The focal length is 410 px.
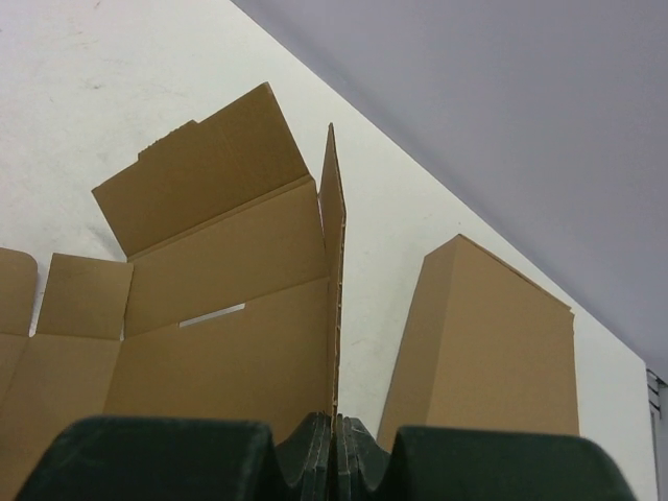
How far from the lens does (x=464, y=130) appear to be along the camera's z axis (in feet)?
1.710

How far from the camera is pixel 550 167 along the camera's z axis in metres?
0.503

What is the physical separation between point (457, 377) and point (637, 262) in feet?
1.189

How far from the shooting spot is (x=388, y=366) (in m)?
0.395

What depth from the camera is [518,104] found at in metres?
0.473

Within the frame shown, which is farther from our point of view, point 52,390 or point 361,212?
point 361,212

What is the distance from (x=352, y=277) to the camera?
42.5 centimetres

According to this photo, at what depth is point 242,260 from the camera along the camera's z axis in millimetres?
263

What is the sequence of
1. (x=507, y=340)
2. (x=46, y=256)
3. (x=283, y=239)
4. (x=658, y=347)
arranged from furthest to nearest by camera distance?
(x=658, y=347), (x=507, y=340), (x=46, y=256), (x=283, y=239)

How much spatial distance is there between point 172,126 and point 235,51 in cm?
15.7

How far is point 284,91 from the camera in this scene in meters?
0.509

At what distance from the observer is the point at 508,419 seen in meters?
0.345

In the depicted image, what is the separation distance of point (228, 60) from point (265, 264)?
0.344 meters

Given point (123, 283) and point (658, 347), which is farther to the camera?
point (658, 347)

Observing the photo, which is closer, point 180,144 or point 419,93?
point 180,144

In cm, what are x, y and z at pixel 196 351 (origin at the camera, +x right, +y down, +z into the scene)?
(-8.3, 6.3, 25.2)

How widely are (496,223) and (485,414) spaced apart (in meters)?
0.320

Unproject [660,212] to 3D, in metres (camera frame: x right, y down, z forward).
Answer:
(0.388, -0.043, 0.480)

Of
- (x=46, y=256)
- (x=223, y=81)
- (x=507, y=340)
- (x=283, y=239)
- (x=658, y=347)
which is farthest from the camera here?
(x=658, y=347)

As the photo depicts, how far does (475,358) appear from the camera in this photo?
36.0 centimetres

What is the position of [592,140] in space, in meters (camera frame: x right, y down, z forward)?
(0.296, -0.123, 0.461)

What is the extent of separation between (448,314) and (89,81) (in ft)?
1.319

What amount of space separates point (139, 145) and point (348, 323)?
0.849 feet
